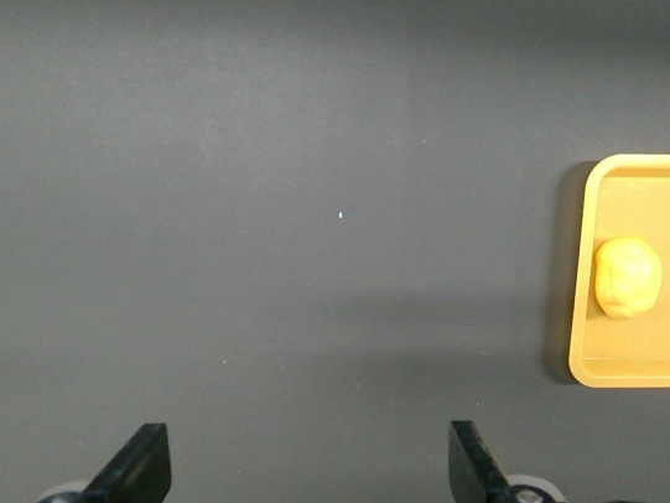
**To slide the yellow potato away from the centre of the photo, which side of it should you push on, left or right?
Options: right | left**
left

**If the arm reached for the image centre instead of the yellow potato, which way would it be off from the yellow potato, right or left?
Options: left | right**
left

